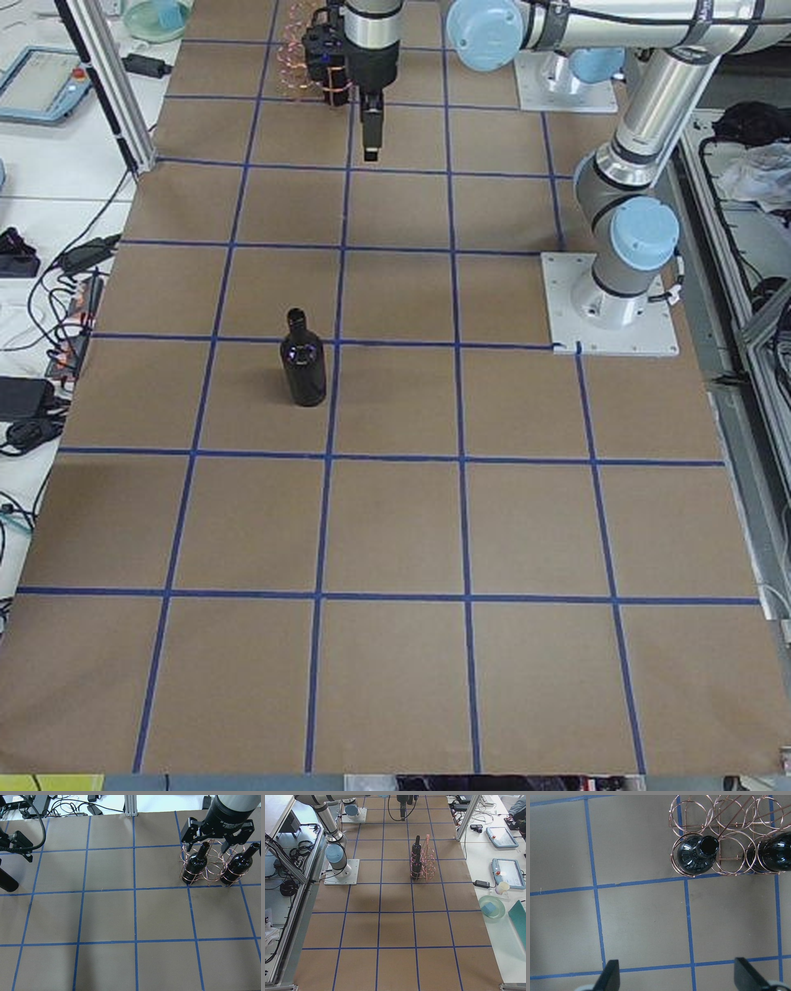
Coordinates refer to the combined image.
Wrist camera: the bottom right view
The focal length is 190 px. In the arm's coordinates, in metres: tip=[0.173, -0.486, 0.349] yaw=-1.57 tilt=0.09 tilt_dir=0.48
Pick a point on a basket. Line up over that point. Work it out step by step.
Basket: pixel (725, 819)
Where the gripper would land: (671, 912)
Offset right in the picture ~ 0.143 m
Offset up in the picture ~ 0.241 m
Picture right, in the arm's axes = (cos(yaw), sin(yaw)) = (cos(-1.57), sin(-1.57)) = (0.001, -1.000)
Picture up, in the arm's axes = (-sin(yaw), cos(yaw)) = (1.000, 0.001)
Move = offset right * picture right + offset up * picture up = 0.143 * (0.001, -1.000) + 0.241 * (1.000, 0.001) = (0.241, -0.143) m
New position = tip + move = (0.173, -0.486) + (0.241, -0.143) = (0.414, -0.629) m
Length of the move = sqrt(0.241**2 + (-0.143)**2) = 0.280 m
Lined up before the move (within 0.02 m)? 0.280 >= 0.02, so no
